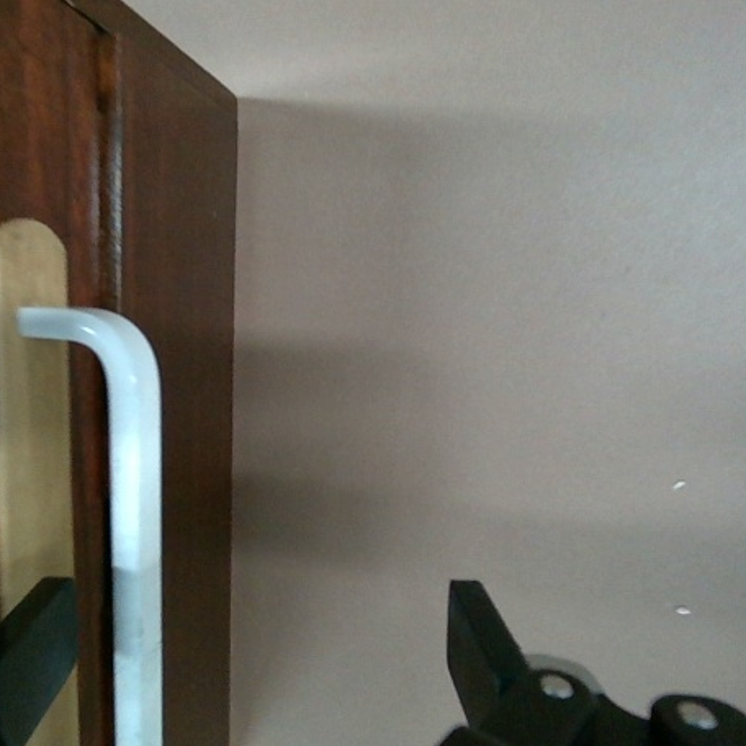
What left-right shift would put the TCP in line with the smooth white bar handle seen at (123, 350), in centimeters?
left: 3.0 centimeters
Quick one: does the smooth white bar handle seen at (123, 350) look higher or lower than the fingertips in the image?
higher
